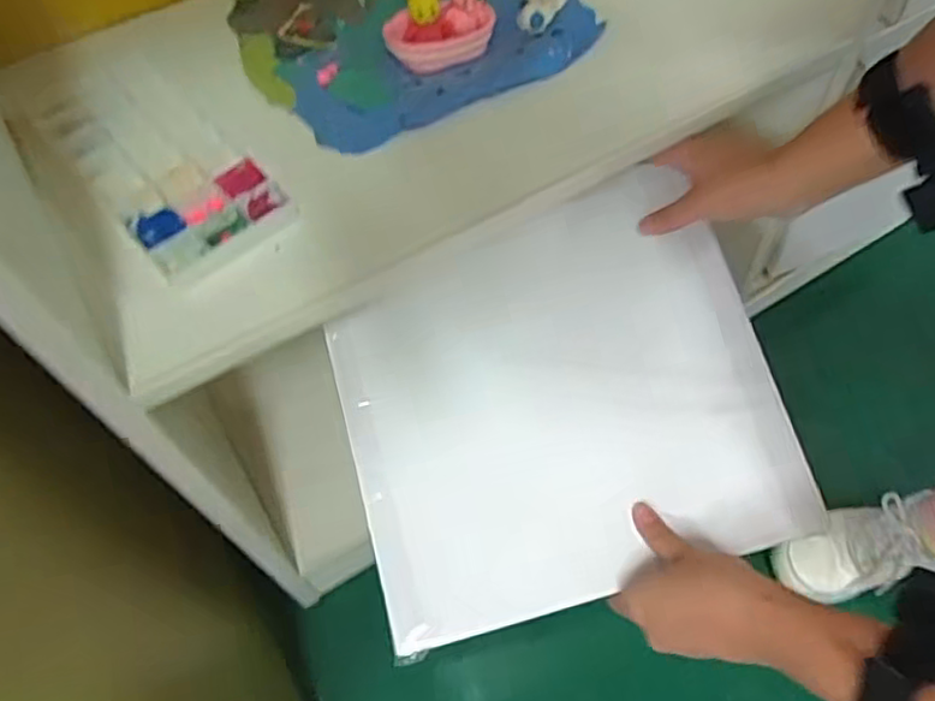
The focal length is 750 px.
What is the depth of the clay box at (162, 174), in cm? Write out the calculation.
Opposite edges: (77, 78), (244, 254)
Actual span ≈ 16.2 cm
Apparent span = √((244 − 77)² + (254 − 78)²) = 243 px
Depth = focal length × actual span ÷ apparent span = 750 × 16.2 ÷ 243 = 50.0 cm
